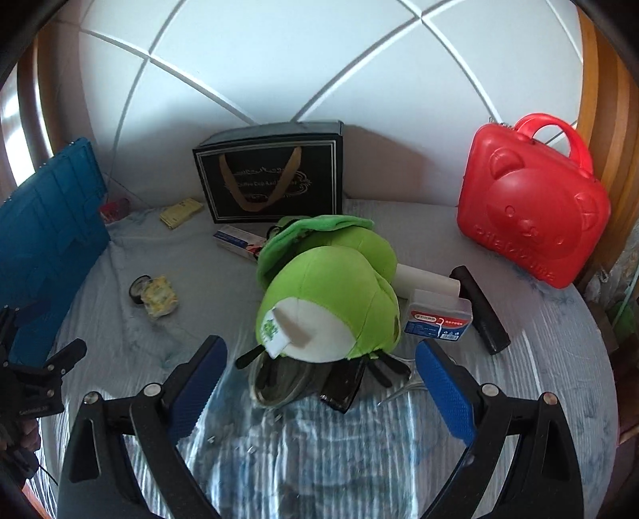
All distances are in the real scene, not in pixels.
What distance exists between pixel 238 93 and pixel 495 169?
20.23 inches

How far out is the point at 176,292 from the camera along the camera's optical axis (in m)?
0.37

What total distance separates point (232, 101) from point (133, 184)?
0.42m

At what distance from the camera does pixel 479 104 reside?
1.153 ft

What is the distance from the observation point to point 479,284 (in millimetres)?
353

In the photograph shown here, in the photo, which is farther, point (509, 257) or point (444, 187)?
point (444, 187)

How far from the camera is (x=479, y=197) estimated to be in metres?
0.35

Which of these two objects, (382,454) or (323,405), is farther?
(323,405)

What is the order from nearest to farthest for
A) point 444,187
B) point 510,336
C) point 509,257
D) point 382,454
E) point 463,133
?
point 382,454 → point 510,336 → point 509,257 → point 463,133 → point 444,187

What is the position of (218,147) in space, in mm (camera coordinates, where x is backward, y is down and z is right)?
(-373, -220, -182)

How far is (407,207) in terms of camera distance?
51.5cm

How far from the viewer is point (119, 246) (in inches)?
18.53

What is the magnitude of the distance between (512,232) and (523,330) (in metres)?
0.17

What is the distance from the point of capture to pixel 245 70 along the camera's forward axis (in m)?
0.36

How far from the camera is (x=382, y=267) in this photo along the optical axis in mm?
273

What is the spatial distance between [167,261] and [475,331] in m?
0.56

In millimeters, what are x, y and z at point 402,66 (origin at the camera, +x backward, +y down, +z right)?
(-334, -397, 162)
